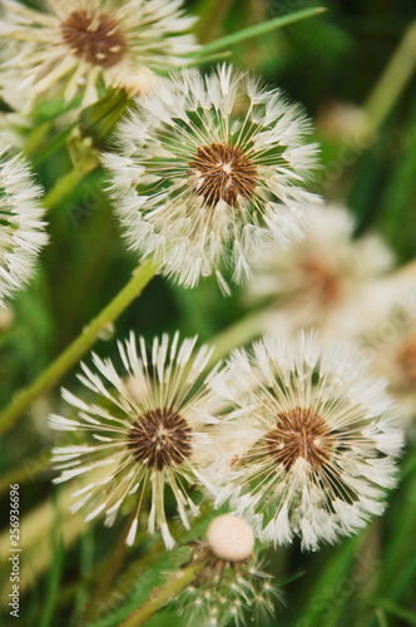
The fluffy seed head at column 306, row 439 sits nineteen centimetres from the camera.
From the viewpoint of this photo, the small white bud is seventeen centimetres away.
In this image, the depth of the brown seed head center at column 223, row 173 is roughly nineteen centimetres.
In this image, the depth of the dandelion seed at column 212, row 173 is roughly nineteen centimetres.
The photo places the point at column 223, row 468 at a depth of eighteen centimetres.
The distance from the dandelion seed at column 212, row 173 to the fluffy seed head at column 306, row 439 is five centimetres.
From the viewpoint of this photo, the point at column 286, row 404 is nineteen centimetres away.
